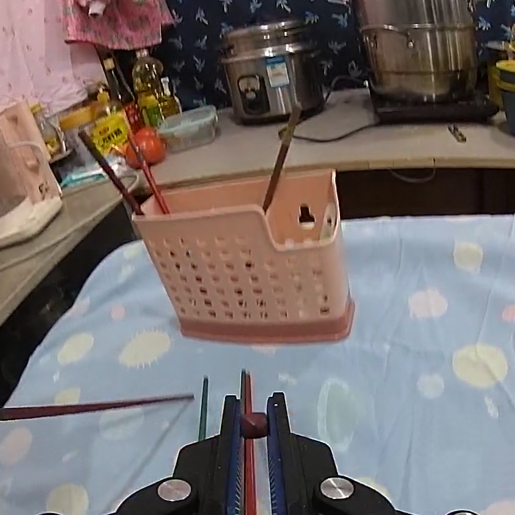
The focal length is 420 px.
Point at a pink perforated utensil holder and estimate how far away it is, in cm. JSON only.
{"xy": [246, 276], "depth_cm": 37.0}
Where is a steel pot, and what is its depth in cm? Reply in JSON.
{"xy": [413, 7], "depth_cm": 62.1}
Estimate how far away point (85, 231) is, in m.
0.655
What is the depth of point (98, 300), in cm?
54.2
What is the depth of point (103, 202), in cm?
71.9
